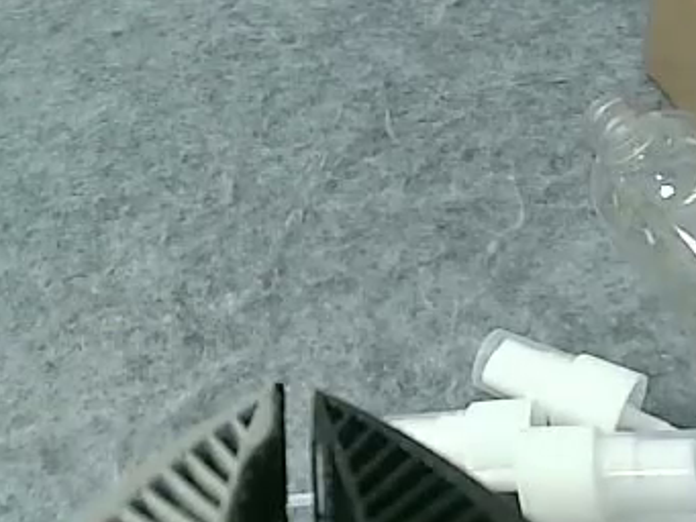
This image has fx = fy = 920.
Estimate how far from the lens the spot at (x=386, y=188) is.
From the viewpoint of this photo, the spot at (x=386, y=188) is 35.2 centimetres away.
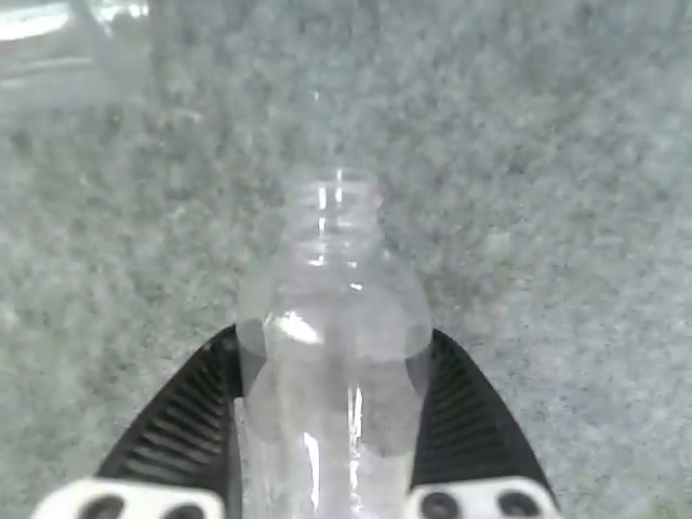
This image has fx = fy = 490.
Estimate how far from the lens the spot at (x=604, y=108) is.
From the viewpoint of this photo, the spot at (x=604, y=108) is 12.9 centimetres away.
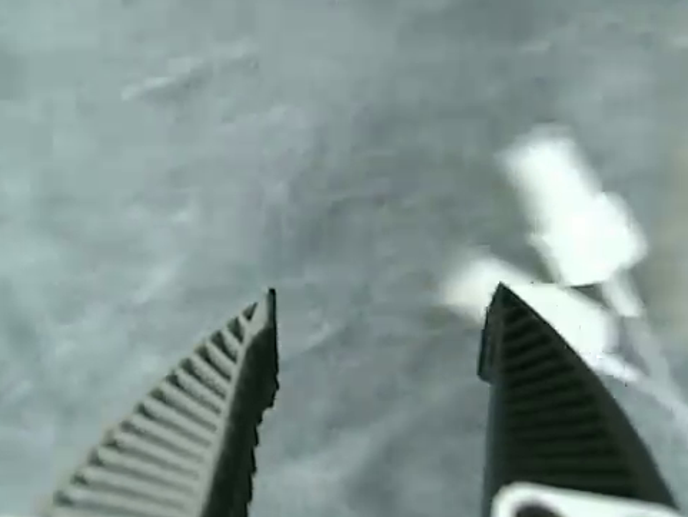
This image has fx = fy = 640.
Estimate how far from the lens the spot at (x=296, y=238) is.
From the viewpoint of this photo, the spot at (x=296, y=238) is 16.1 centimetres away.
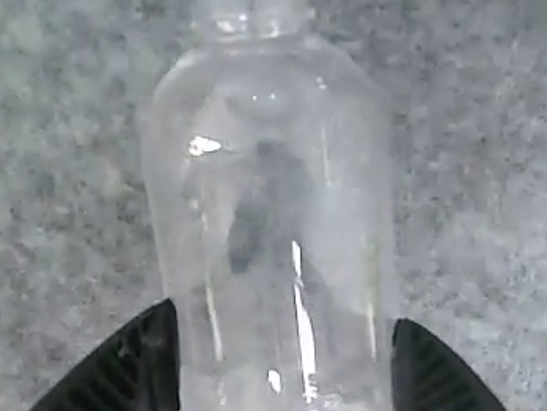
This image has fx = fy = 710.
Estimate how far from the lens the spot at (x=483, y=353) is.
From the viewpoint of this photo, the spot at (x=483, y=353) is 15.1 centimetres away.
